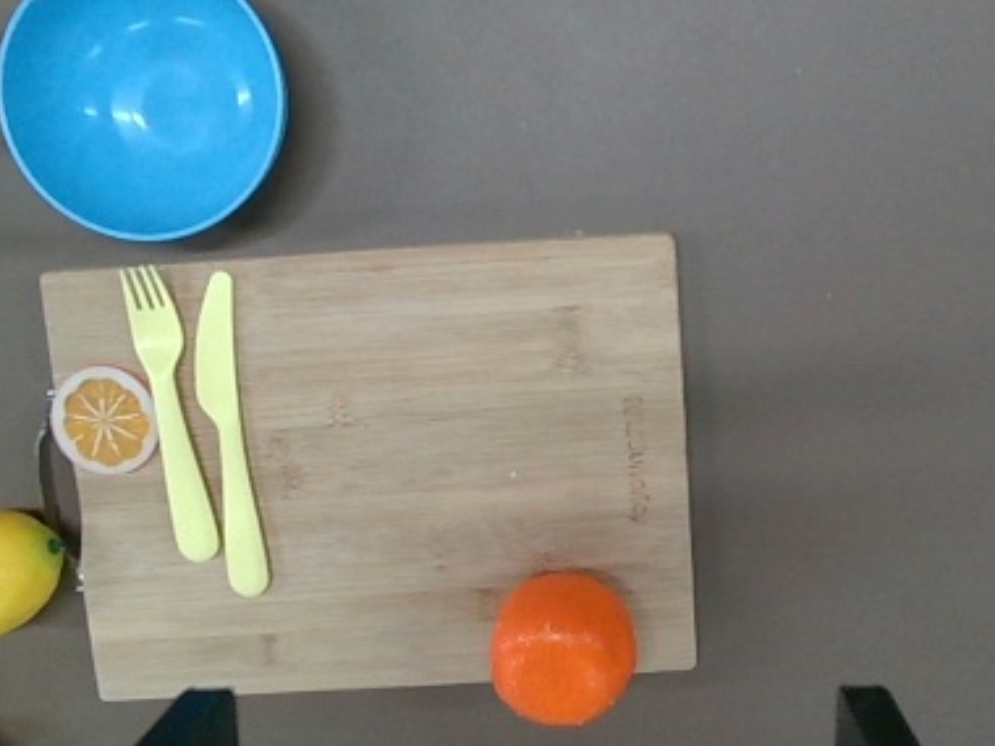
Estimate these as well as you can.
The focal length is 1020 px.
Prompt: What's the distance between the gripper's fingertips and the orange near [561, 647] (inches)? Number only.
Response: 13.2

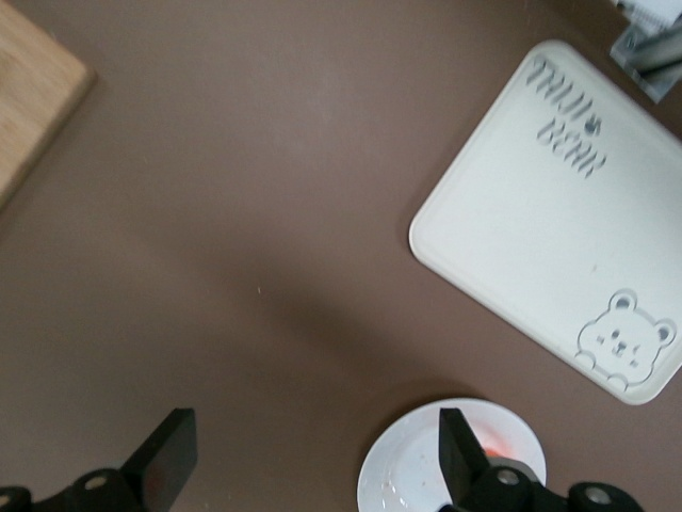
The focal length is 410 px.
Prompt: What's the distance between the gripper's fingertips and the plate near [401, 479] (inches)? Number only.
Response: 15.7

